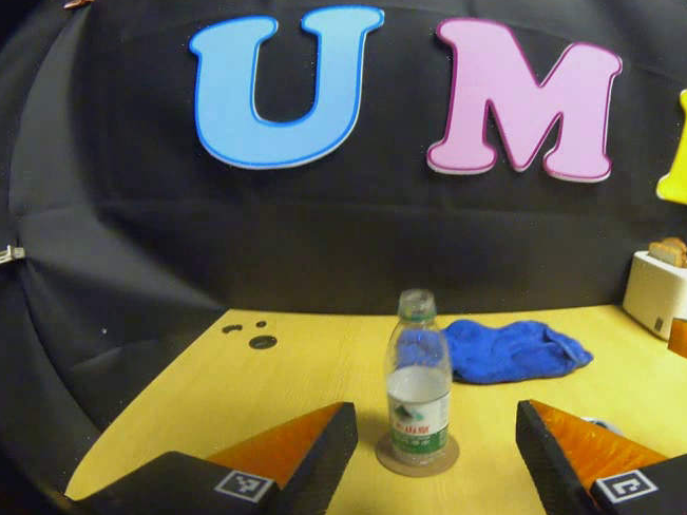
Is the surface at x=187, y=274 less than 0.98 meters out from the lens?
yep
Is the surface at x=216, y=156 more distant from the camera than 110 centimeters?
nope
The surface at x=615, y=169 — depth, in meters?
I'd say 0.459 meters.
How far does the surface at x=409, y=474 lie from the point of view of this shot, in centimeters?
28.9 centimeters, roughly.
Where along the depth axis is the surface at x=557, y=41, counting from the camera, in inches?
Roughly 14.9 inches from the viewpoint.
